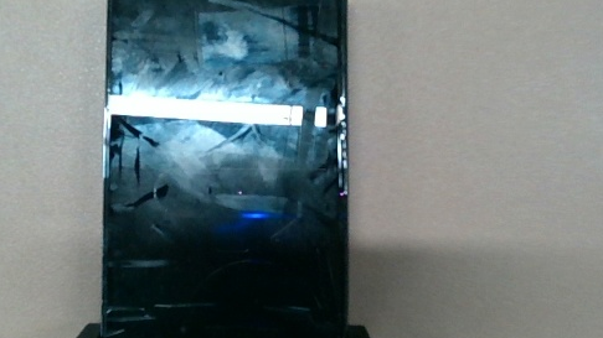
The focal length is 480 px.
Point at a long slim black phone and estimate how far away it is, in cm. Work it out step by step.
Location: (223, 326)
Edge pixels: (104, 220), (345, 220)
Span in pixels = 345 - 104 = 241 px
Real span ≈ 7.0 cm
Depth = focal length × real span / span in pixels = 480 × 7.0 / 241 = 13.9 cm
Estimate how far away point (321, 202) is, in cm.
13.9
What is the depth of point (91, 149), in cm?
15.7
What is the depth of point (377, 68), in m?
0.158
